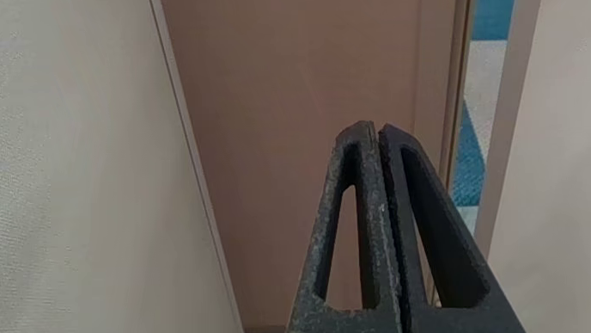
Question: Depth to the spot at pixel (269, 77), please. Use inches. Number only.
Answer: 28.5

Question: what is distance of the spot at pixel (0, 74) to the camera
Use inches. Number only.
Answer: 11.9

Question: For this image, is the spot at pixel (73, 197) less than 30 inches away from the camera?
Answer: Yes.

Question: What distance is there between the spot at pixel (530, 231) and the spot at pixel (587, 231) (inches)? Number only.
Answer: 2.6

